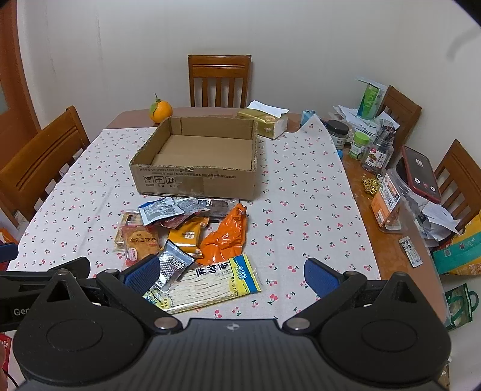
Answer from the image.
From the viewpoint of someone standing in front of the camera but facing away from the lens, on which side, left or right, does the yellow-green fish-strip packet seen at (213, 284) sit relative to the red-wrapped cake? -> right
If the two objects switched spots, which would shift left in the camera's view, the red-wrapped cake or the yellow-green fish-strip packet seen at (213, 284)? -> the yellow-green fish-strip packet
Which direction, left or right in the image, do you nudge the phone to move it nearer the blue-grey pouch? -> left
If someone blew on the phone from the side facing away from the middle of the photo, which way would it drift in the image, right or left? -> left
